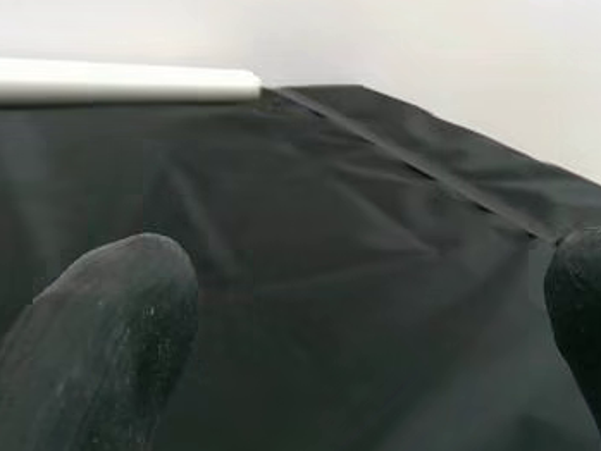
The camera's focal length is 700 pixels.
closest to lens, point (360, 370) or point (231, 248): Point (360, 370).
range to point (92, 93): 20 inches.
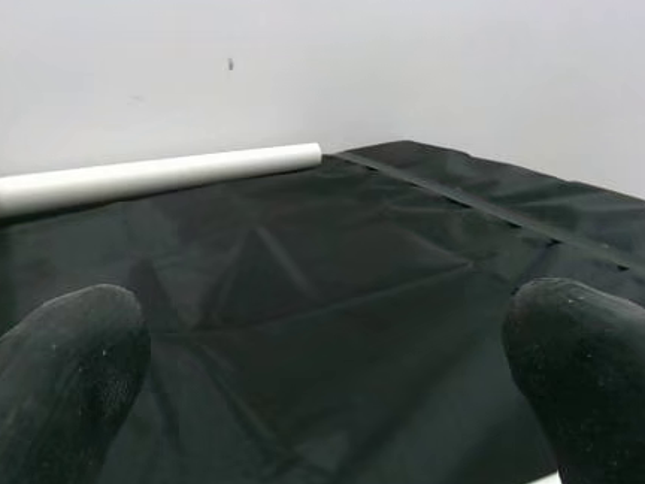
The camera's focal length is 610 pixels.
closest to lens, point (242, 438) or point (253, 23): Point (242, 438).
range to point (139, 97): 22 inches.
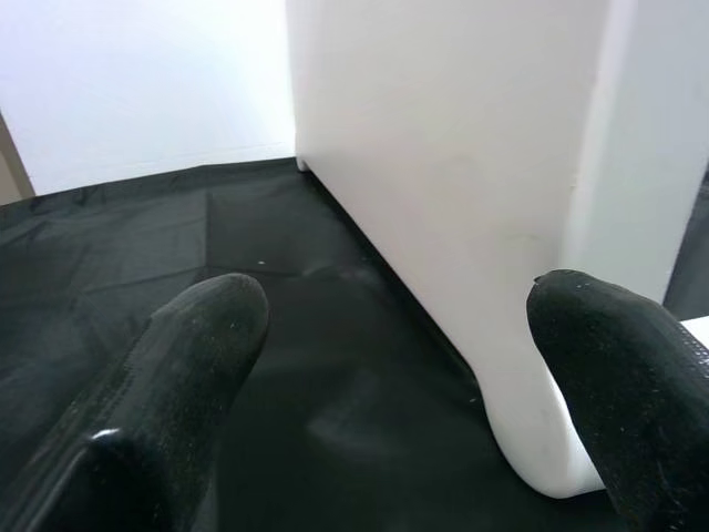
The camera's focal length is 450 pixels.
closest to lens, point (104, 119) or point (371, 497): Point (371, 497).
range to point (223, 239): 14 inches.
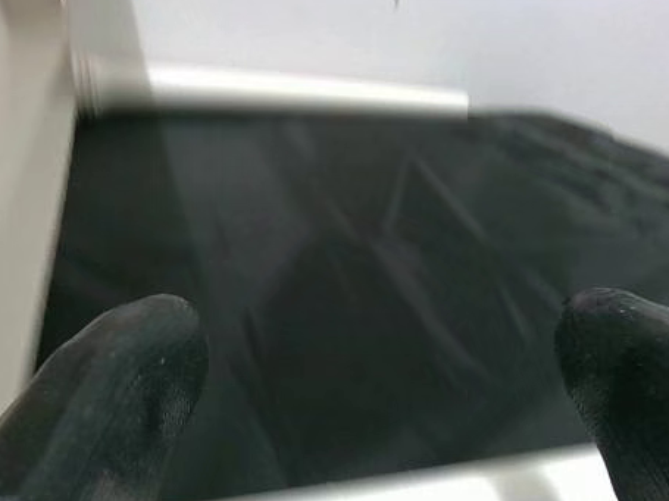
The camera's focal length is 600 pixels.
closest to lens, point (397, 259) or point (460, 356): Point (460, 356).
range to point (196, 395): 4 inches.
